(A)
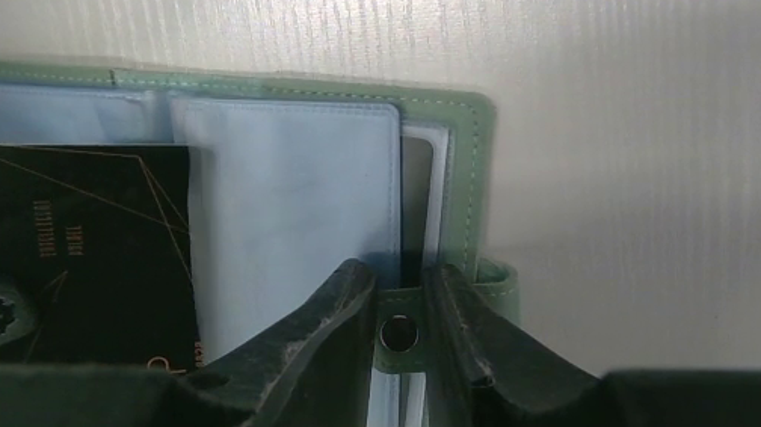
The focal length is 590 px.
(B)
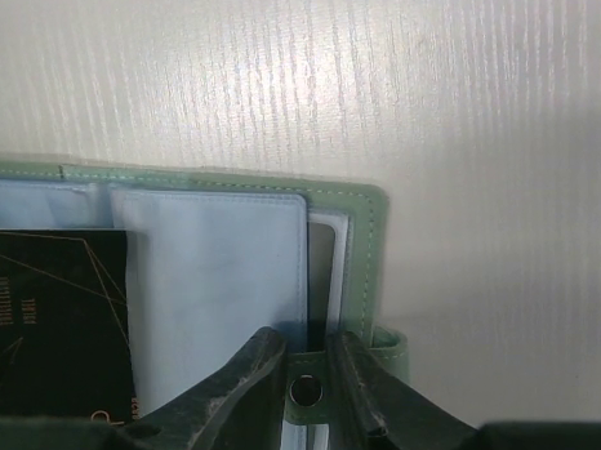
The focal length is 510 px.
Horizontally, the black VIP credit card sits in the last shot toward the left.
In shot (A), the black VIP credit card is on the left.
